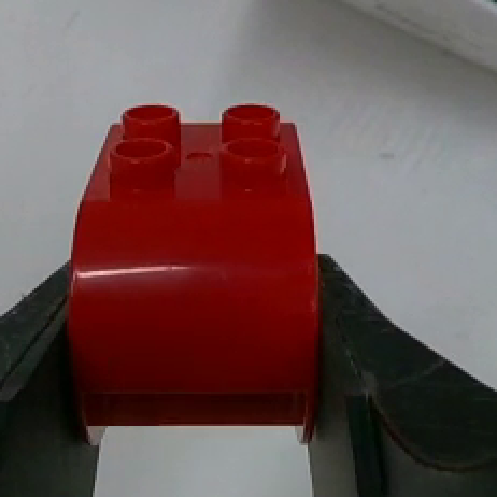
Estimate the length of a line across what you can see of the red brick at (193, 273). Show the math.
True span ≈ 3.2 cm
Opposite edges: (72, 273), (317, 273)
Span in the image = 317 - 72 = 245 px
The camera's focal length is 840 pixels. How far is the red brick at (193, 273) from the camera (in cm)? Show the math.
Depth = focal length * true span / span in the image = 840 * 3.2 / 245 = 11.0 cm
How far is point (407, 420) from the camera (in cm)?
7.5
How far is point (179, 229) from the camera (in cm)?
11.4
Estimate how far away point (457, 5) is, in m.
0.23
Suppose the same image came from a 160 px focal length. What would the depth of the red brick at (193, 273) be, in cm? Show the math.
Depth = focal length * true span / span in the image = 160 * 3.2 / 245 = 2.1 cm
